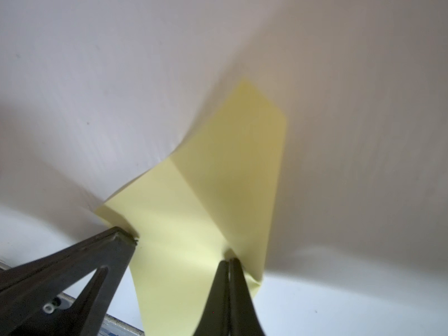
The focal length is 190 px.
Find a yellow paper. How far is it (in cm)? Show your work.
Position in the image: (196, 208)
Edge pixels: (160, 163), (261, 277)
Apparent size = √((261 − 160)² + (277 − 163)²) = 152 px
Real size ≈ 6.9 cm
Distance = focal length × real size ÷ apparent size = 190 × 6.9 ÷ 152 = 8.6 cm
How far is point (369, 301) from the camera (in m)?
0.079
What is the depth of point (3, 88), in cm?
7.7
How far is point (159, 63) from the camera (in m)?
0.053
